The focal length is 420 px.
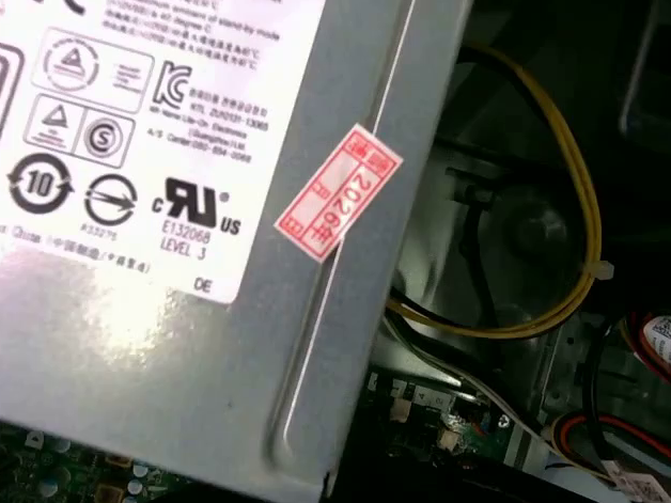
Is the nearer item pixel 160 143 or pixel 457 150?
pixel 160 143

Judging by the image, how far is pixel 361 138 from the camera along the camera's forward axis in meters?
0.05

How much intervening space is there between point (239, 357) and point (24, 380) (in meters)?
0.03

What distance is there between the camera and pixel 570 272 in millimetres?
201

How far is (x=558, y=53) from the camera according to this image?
114 mm

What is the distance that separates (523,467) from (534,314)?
7.1 cm

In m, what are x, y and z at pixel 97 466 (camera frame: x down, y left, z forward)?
(0.095, 0.105, 0.183)

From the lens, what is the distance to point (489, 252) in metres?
0.20

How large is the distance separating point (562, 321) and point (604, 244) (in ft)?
0.26

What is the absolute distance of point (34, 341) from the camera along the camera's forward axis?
0.05 meters

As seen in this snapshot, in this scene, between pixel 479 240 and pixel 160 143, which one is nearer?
pixel 160 143

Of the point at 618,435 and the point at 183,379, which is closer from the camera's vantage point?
the point at 183,379

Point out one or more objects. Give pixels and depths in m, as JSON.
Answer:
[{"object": "grey power supply", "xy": [153, 208], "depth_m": 0.048}]

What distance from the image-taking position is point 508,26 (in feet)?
0.36

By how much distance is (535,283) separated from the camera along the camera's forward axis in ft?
0.66

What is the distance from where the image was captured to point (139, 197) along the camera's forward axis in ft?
0.16

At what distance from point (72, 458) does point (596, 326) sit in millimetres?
245

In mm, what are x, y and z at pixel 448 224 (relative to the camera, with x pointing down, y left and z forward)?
(-13, -54, 203)
